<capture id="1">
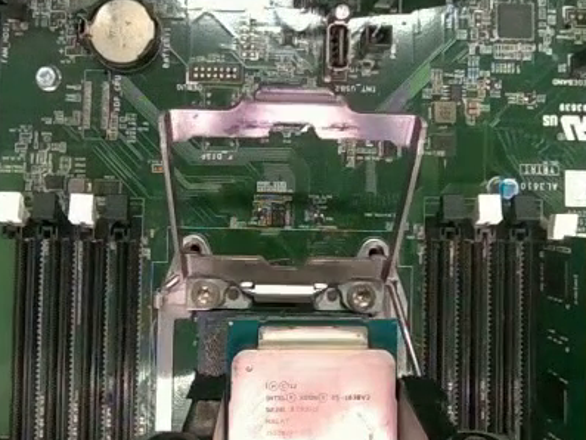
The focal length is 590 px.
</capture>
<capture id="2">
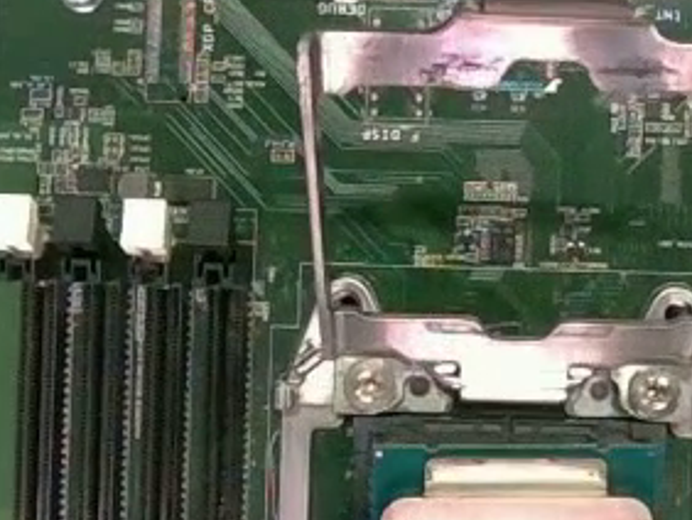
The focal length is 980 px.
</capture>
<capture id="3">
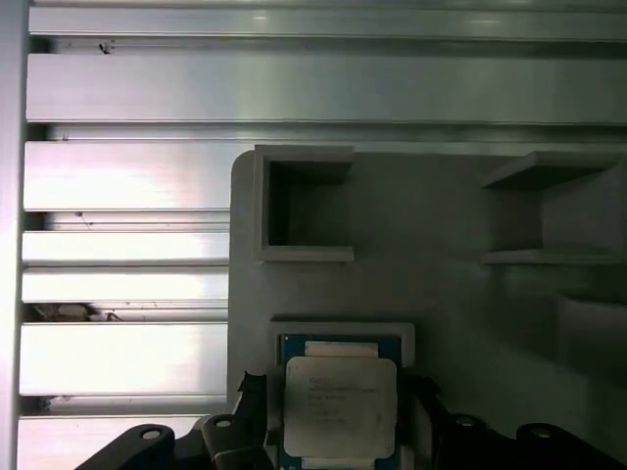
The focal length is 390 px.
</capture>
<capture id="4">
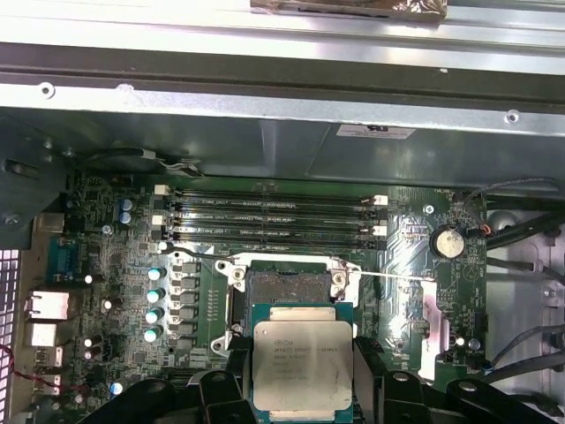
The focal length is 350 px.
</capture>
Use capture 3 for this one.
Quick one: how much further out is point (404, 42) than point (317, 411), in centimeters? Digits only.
2.8
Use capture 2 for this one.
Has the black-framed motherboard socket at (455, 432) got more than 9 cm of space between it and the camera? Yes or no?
Yes
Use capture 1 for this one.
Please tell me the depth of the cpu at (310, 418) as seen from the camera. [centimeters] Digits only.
15.4
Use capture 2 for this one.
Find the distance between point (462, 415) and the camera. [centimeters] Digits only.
16.1
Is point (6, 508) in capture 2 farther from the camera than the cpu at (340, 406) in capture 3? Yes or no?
Yes
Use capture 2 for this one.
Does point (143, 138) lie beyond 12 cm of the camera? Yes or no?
Yes
